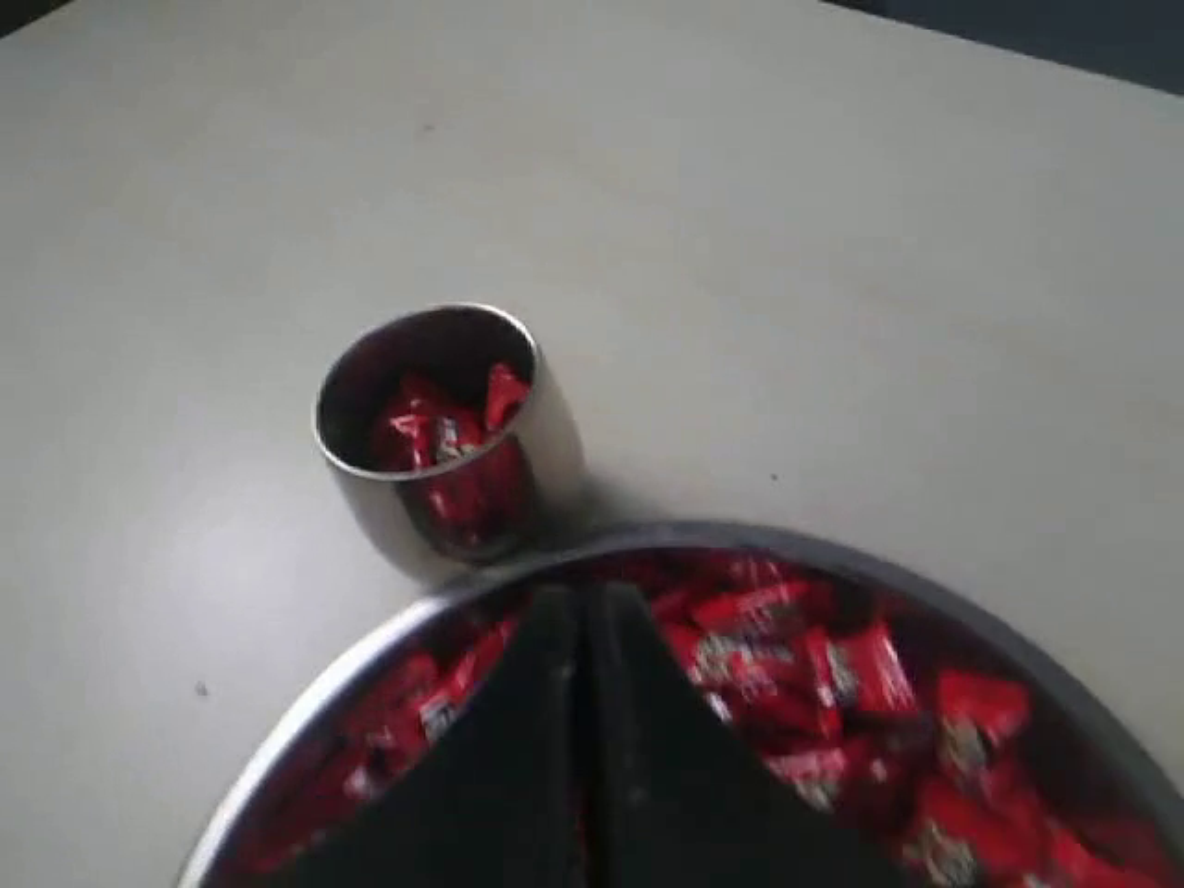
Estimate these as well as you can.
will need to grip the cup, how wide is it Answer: 0.066 metres
